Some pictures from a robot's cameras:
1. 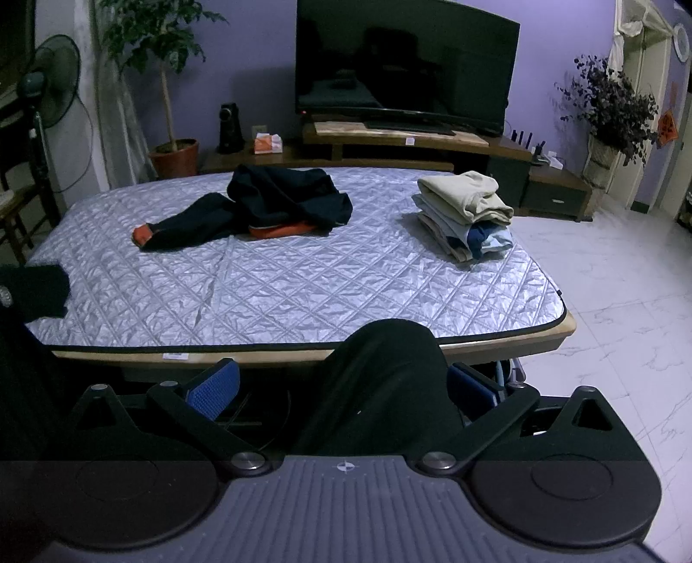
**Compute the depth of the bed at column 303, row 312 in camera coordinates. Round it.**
50 cm

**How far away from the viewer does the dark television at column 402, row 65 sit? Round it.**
122 cm

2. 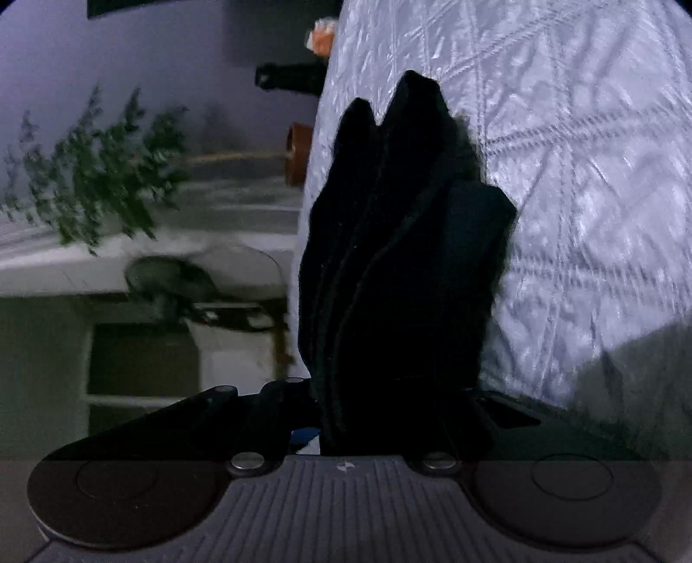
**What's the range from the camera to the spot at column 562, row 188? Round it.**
8 cm

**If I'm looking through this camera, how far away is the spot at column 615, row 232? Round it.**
6 cm

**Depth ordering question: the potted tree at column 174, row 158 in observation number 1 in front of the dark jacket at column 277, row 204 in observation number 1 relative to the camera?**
no

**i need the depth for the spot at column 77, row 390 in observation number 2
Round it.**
212 cm

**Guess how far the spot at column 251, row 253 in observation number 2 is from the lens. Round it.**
138 cm

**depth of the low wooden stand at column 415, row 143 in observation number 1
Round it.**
135 cm

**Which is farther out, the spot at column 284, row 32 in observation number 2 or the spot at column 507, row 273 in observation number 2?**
the spot at column 284, row 32 in observation number 2

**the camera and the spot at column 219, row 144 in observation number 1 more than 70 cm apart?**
yes

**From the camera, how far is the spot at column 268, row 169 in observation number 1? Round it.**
69 cm

